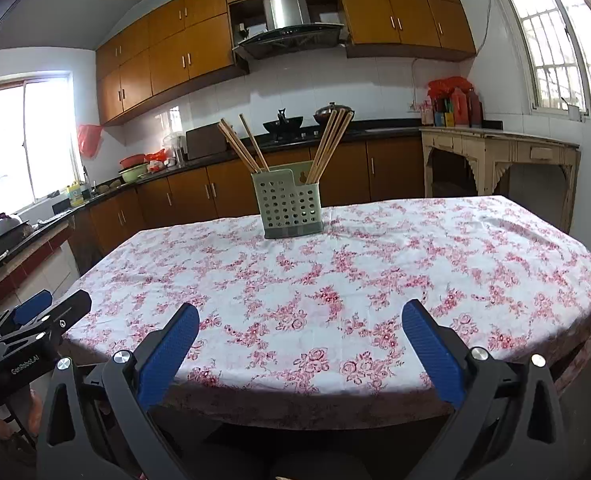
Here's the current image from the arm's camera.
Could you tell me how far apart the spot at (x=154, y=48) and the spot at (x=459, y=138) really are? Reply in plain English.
approx 2.44 m

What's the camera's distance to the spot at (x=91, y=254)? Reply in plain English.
Maybe 1.40 m.

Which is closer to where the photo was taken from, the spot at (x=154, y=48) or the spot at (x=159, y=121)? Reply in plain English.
I'd say the spot at (x=154, y=48).

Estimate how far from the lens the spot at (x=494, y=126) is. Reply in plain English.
Roughly 1.32 m.

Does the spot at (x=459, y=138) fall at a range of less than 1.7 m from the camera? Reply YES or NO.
YES

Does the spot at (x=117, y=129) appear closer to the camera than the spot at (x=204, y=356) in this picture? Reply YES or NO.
NO

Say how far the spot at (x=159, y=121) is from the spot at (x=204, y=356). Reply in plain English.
Somewhere around 2.64 m.

